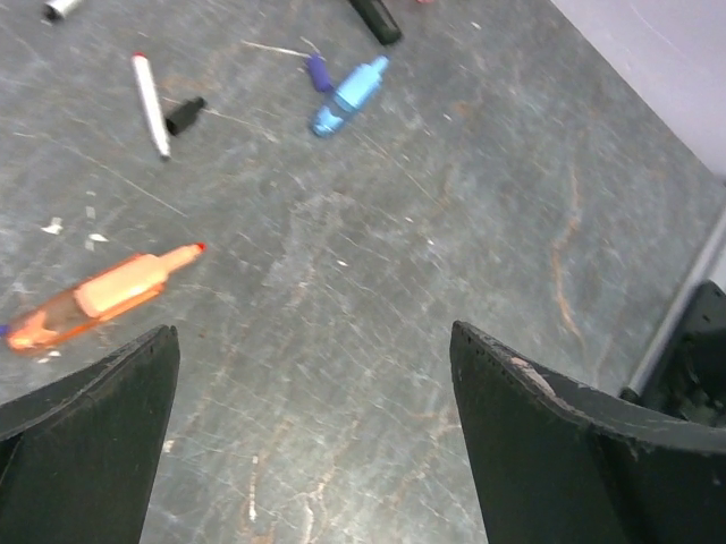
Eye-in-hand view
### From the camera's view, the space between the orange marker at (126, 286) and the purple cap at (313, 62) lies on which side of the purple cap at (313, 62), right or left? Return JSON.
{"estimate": "left"}

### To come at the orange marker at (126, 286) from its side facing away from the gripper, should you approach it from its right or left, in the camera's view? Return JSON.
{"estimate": "left"}

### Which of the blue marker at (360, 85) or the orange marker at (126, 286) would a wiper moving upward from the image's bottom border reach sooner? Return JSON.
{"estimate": "the orange marker"}

